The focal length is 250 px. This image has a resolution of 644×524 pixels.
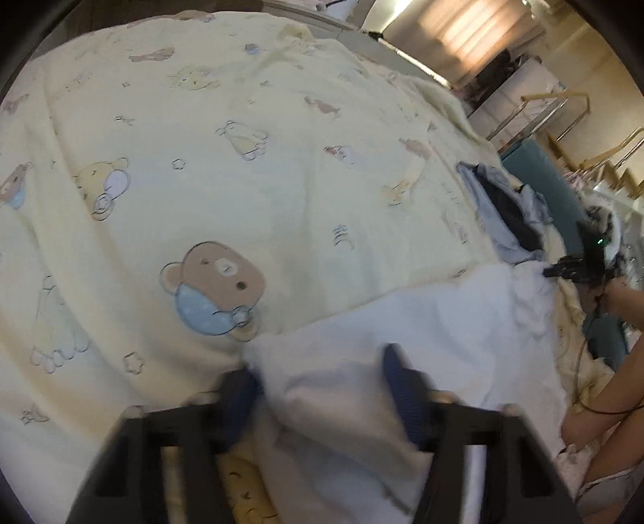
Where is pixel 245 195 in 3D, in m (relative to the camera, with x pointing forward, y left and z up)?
(0.145, 0.049, 0.053)

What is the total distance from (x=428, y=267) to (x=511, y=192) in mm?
444

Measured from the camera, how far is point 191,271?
114 mm

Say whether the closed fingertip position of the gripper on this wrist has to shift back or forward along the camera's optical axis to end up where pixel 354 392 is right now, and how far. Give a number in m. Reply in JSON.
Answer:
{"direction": "back", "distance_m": 0.029}

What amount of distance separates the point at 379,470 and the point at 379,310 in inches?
3.58

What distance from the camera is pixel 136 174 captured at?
0.365 feet

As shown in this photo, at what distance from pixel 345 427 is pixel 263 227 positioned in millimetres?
116

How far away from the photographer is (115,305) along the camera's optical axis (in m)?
0.09

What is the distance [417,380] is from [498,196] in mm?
489

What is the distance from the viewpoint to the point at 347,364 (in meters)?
0.11

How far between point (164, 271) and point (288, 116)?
0.18m

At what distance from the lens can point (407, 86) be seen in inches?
19.55

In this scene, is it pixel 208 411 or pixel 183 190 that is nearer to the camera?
pixel 208 411

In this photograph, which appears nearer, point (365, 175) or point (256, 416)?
point (256, 416)

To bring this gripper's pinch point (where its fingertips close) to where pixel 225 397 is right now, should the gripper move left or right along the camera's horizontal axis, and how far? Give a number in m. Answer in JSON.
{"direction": "left", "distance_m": 0.033}

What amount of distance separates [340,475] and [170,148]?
0.22 m

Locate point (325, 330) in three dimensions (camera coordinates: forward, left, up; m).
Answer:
(0.126, -0.001, -0.027)

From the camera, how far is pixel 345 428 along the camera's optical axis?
0.289ft

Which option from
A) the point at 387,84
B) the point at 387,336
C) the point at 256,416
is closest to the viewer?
the point at 256,416

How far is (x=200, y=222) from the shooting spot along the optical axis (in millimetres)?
124

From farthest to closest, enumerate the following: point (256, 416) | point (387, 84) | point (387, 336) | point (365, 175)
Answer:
point (387, 84)
point (365, 175)
point (387, 336)
point (256, 416)

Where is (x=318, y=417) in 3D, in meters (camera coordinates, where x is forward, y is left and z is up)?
(0.090, 0.002, -0.057)

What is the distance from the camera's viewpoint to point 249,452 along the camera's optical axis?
89 millimetres

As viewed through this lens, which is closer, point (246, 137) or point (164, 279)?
point (164, 279)

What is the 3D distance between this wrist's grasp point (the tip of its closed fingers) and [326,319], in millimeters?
13

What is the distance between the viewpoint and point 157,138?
126mm

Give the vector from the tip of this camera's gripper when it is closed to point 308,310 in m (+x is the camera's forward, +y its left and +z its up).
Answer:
(0.007, 0.008, 0.017)
